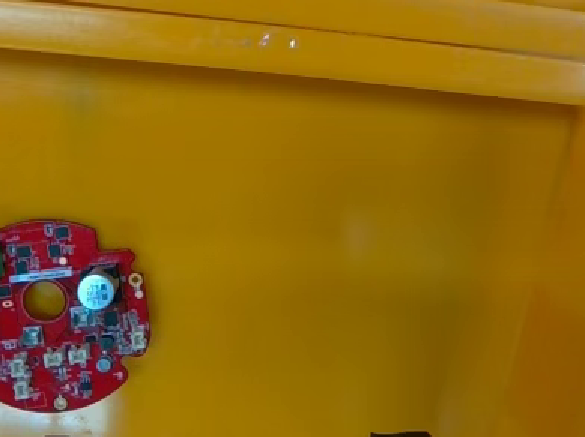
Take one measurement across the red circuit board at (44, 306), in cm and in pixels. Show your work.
True span ≈ 8.9 cm
Edges: (35, 222), (56, 410)
Apparent span = √((56 - 35)² + (410 - 222)²) = 189 px
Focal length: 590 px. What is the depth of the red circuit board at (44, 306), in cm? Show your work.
Distance = focal length × true span / apparent span = 590 × 8.9 / 189 = 27.8 cm
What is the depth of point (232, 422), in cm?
30.2
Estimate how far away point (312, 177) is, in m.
0.269
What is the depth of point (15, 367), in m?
0.268
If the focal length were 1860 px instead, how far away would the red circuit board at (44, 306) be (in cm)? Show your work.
Distance = focal length × true span / apparent span = 1860 × 8.9 / 189 = 87.6 cm
